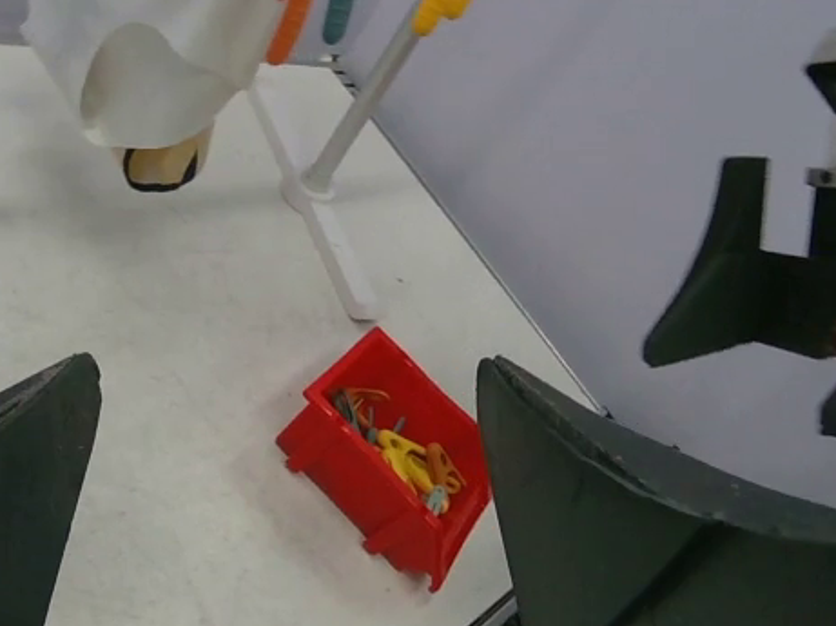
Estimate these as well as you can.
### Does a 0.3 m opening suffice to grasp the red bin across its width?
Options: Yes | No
Yes

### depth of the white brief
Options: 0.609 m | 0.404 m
0.404 m

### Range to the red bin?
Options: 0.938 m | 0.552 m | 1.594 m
0.552 m

